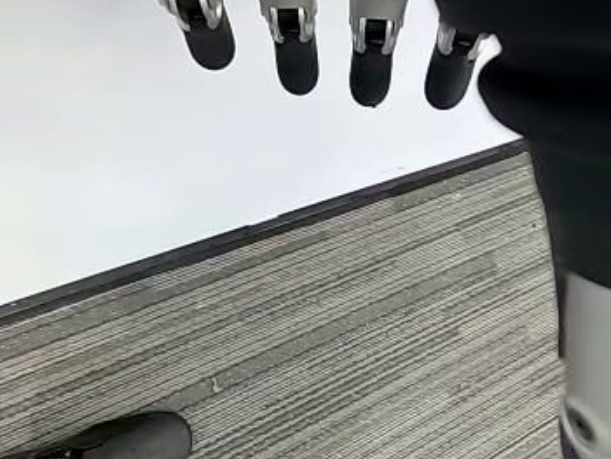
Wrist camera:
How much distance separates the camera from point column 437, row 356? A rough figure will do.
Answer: About 26 inches.
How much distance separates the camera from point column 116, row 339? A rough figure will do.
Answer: About 22 inches.
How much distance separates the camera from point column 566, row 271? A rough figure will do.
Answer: About 3 inches.
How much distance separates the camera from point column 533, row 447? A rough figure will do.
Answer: About 27 inches.
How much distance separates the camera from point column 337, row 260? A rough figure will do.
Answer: About 26 inches.
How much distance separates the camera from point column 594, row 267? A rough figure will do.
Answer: About 3 inches.
